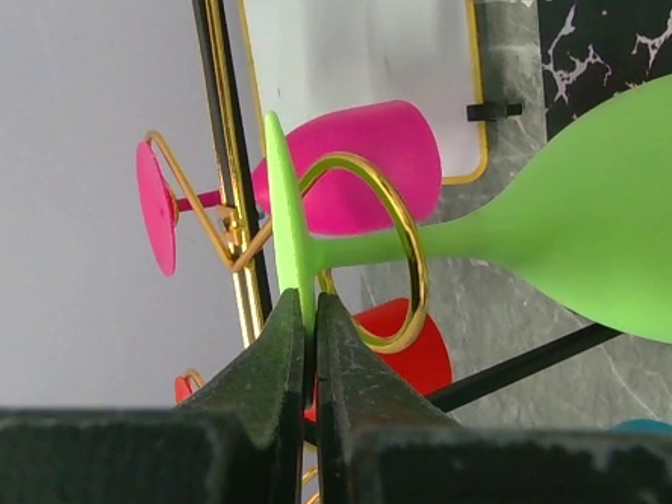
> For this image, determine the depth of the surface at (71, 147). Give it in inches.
~21.1 in.
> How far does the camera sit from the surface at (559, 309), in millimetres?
~482 mm.
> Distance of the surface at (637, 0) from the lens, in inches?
~13.3 in.
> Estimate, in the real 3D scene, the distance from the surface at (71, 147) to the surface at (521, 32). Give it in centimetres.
~40.1 cm.
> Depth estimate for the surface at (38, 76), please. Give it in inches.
~19.7 in.
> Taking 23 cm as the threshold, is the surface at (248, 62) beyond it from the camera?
Yes.
